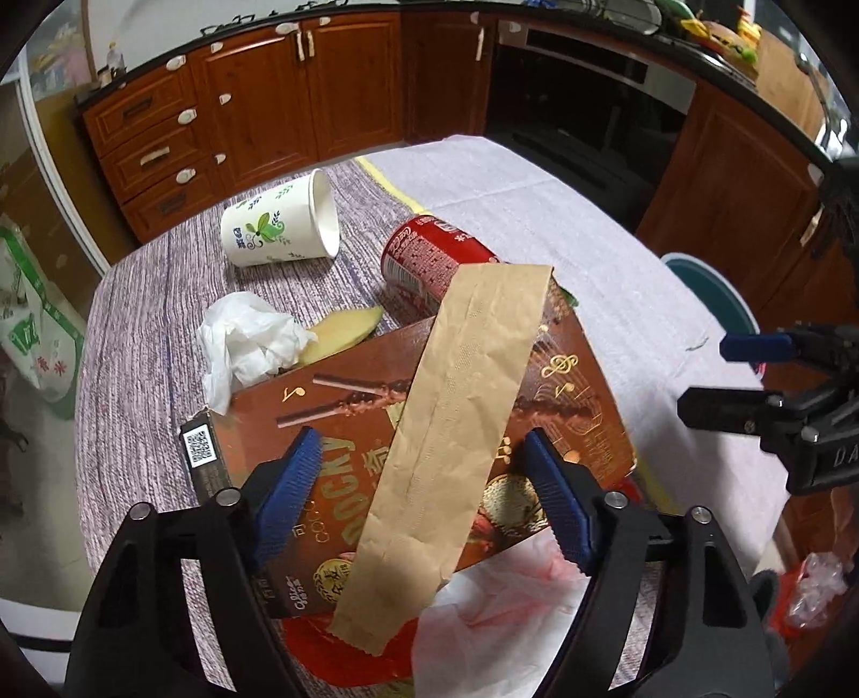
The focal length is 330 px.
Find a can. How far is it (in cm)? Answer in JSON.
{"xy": [424, 251], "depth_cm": 19.3}
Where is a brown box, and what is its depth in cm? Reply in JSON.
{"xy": [350, 396], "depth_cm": 12.6}
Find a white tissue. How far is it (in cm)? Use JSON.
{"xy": [248, 340], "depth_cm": 13.2}
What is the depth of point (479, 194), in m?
0.356
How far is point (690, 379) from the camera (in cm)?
22.8
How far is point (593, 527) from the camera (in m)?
0.065
